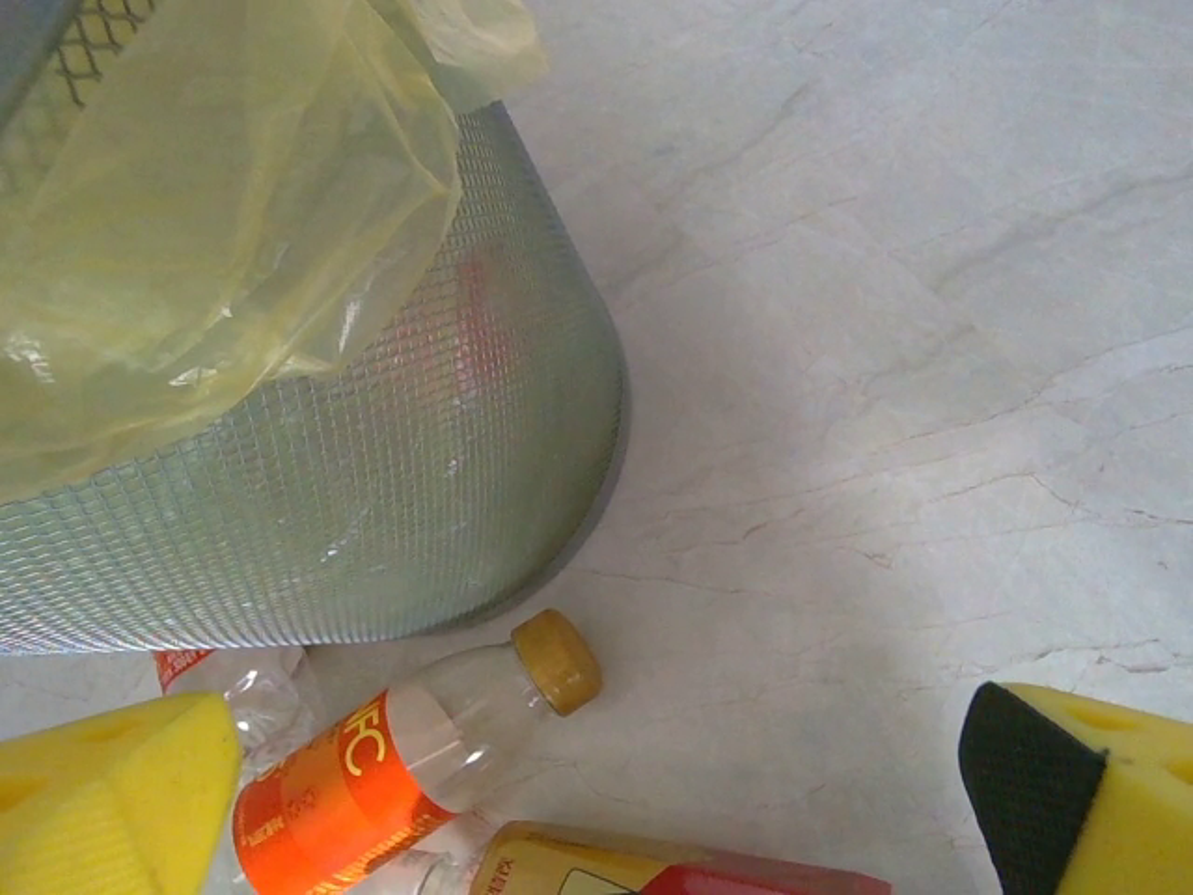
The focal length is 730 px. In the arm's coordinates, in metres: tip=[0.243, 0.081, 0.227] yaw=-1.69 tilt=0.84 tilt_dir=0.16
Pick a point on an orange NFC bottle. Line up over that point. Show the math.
Orange NFC bottle: pixel (420, 754)
Going straight down, the gripper lands at: (765, 710)
Gap right in the picture: about -0.123 m
Gap up in the picture: about -0.014 m
Picture right, in the arm's axes = (cos(yaw), sin(yaw)) = (cos(-1.69), sin(-1.69)) = (-0.119, -0.993)
Picture up, in the arm's axes = (-sin(yaw), cos(yaw)) = (0.993, -0.119)
Move = gap right * picture right + gap up * picture up = -0.123 * (-0.119, -0.993) + (-0.014) * (0.993, -0.119) = (0.001, 0.124) m
Goal = tip + move = (0.243, 0.081) + (0.001, 0.124) = (0.244, 0.205) m
Distance to move = sqrt(0.001^2 + 0.124^2) = 0.124 m
Already lined up (within 0.02 m)? 0.124 >= 0.02, so no
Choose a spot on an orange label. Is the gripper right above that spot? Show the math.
Orange label: pixel (342, 806)
Going straight down, the gripper lands at: (765, 710)
Gap right in the picture: about -0.151 m
Gap up in the picture: about -0.032 m
Picture right, in the arm's axes = (cos(yaw), sin(yaw)) = (cos(-1.69), sin(-1.69)) = (-0.119, -0.993)
Picture up, in the arm's axes = (-sin(yaw), cos(yaw)) = (0.993, -0.119)
Move = gap right * picture right + gap up * picture up = -0.151 * (-0.119, -0.993) + (-0.032) * (0.993, -0.119) = (-0.014, 0.154) m
Goal = tip + move = (0.243, 0.081) + (-0.014, 0.154) = (0.229, 0.235) m
Distance to move = sqrt((-0.014)^2 + 0.154^2) = 0.155 m
Lined up (within 0.02 m)? 0.155 >= 0.02, so no
